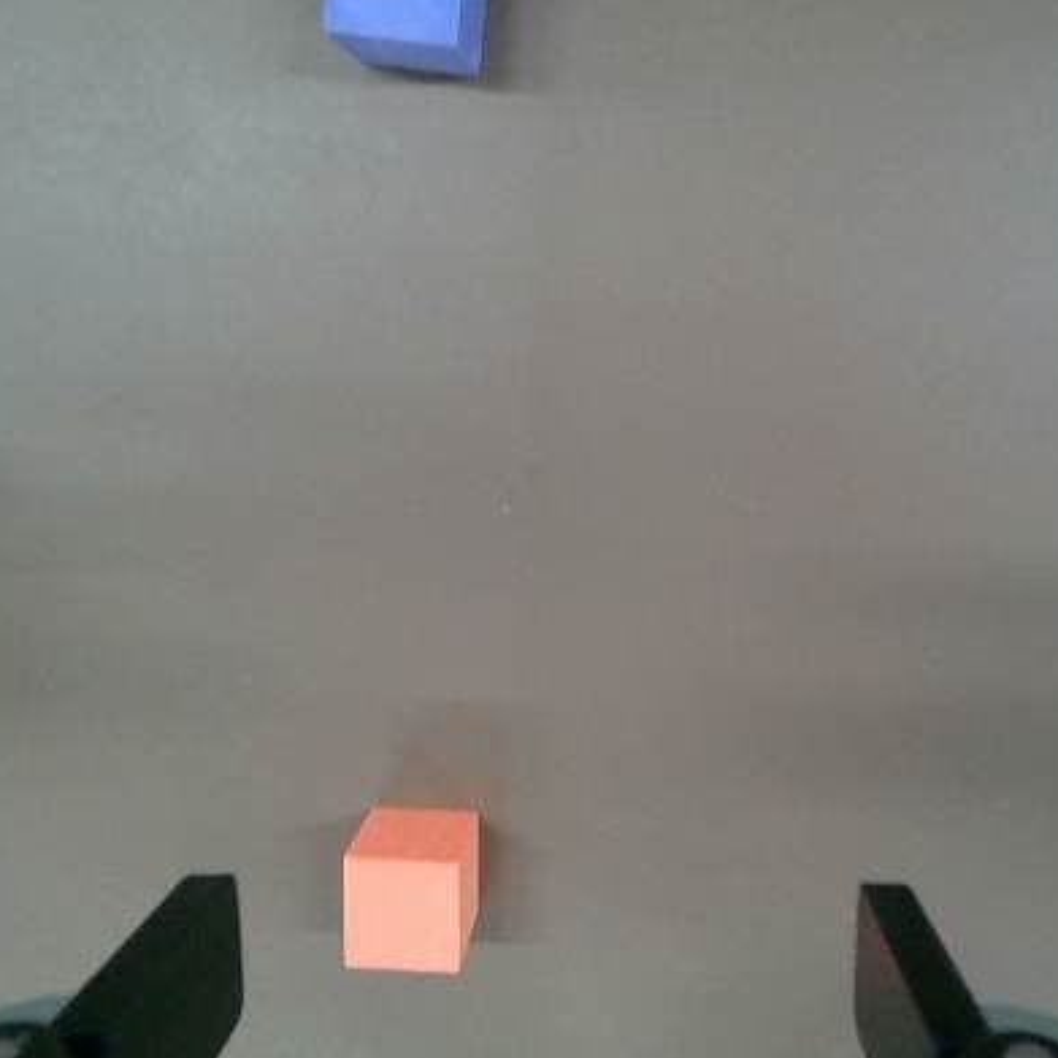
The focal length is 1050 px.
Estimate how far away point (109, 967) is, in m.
0.12
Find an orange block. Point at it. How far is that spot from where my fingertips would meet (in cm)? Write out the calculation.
Where the fingertips would meet: at (557, 902), depth ≈ 16.4 cm
Orange block: at (412, 861), depth ≈ 53.3 cm
Forward = object depth - fingertip depth = 53.3 - 16.4 = 36.9 cm
Right of the fingertips ≈ -9.8 cm
Down from the fingertips ≈ 11.4 cm
Total distance = √(forward² + right² + down²) = √(36.9² + (-9.8)² + 11.4²) = 39.8 cm
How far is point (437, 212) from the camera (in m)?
0.53
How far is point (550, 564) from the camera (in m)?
0.56
